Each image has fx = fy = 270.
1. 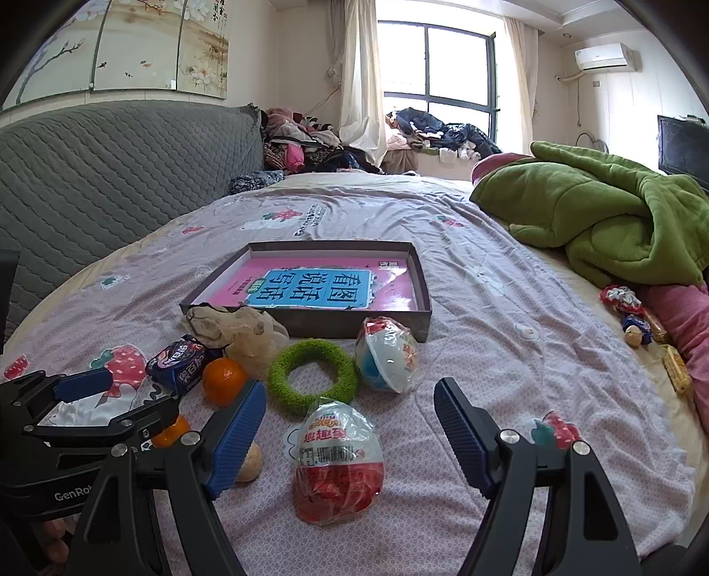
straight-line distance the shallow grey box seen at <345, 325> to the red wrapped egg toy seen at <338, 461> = 16.2 centimetres
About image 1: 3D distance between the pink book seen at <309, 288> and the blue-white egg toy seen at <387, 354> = 20.5 centimetres
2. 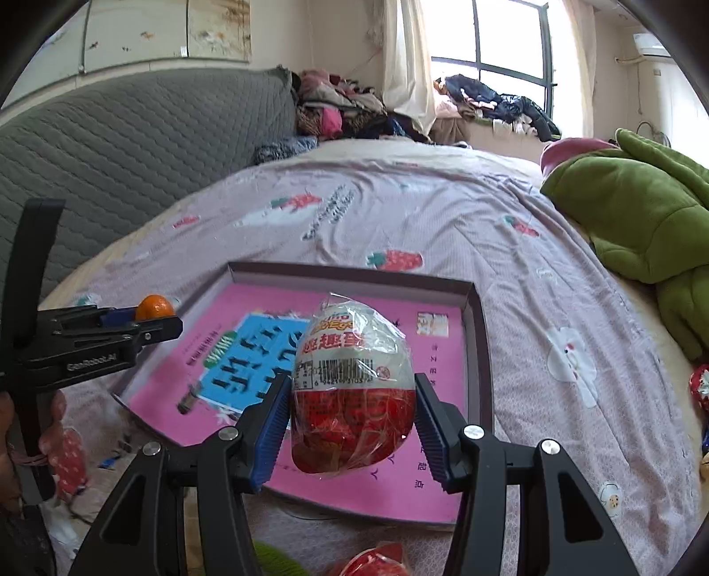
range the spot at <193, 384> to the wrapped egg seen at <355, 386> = 19.5 centimetres
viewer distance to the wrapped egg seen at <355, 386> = 9.1 centimetres
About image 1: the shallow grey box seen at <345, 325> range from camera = 27.9 centimetres
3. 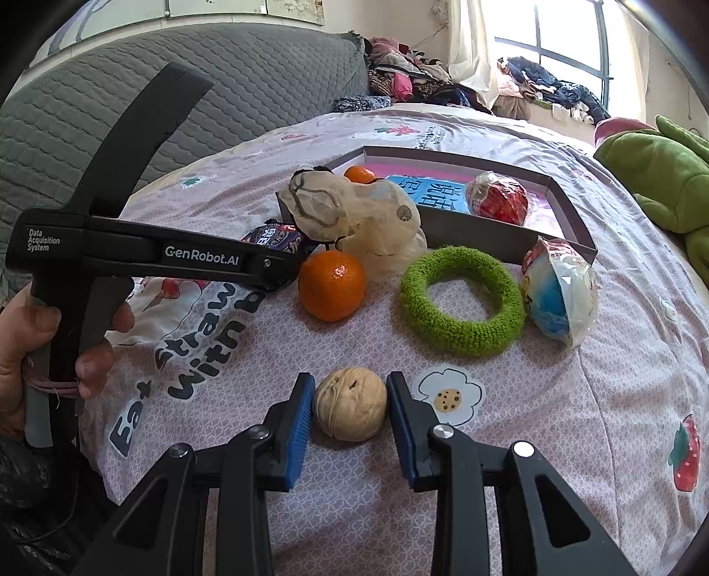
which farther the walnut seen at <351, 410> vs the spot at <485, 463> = the walnut seen at <351, 410>
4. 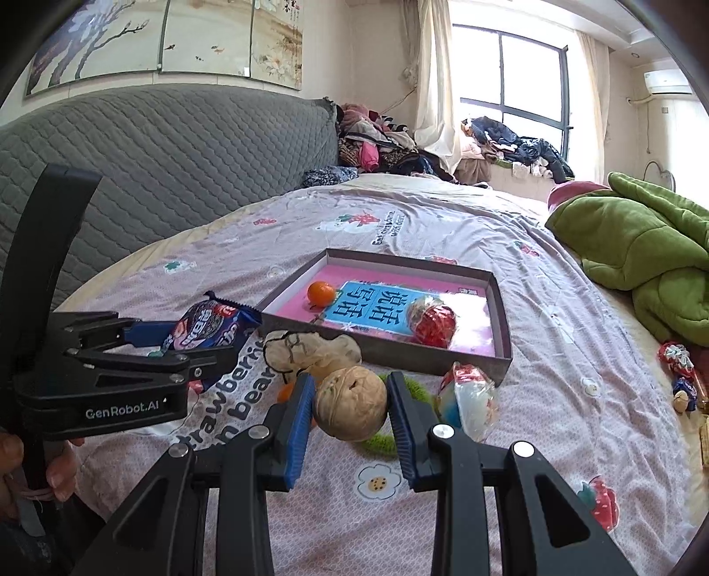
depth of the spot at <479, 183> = 229.4 centimetres
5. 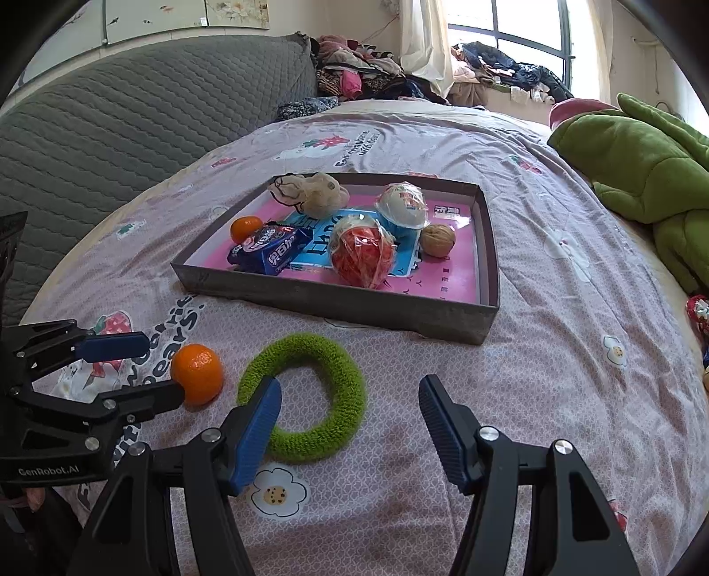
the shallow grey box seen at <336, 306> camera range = 19.5 centimetres
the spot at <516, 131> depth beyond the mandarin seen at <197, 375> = 46.9 centimetres
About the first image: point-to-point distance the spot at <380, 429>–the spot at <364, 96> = 279.0 centimetres
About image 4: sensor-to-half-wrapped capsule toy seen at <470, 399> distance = 18.4 centimetres
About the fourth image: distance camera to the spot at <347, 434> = 9.9 centimetres
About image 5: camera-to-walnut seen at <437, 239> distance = 22.3 centimetres
